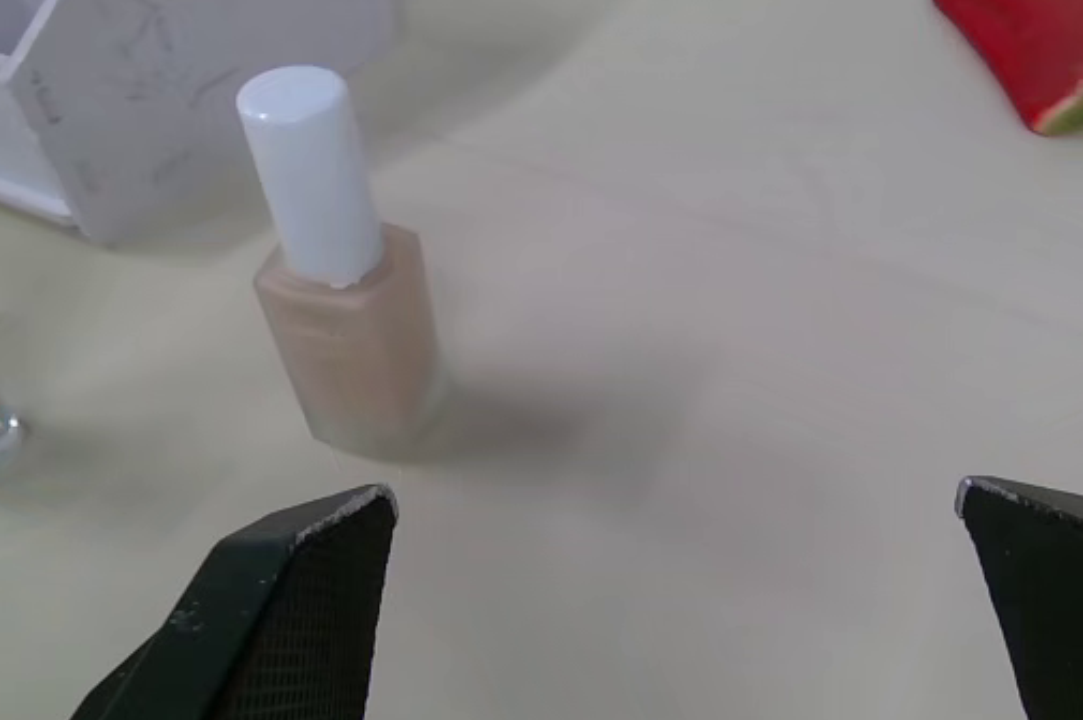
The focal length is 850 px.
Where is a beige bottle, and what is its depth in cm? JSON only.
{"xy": [339, 288], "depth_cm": 20.6}
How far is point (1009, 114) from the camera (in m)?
0.38
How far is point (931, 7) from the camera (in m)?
0.46
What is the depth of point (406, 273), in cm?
21.4
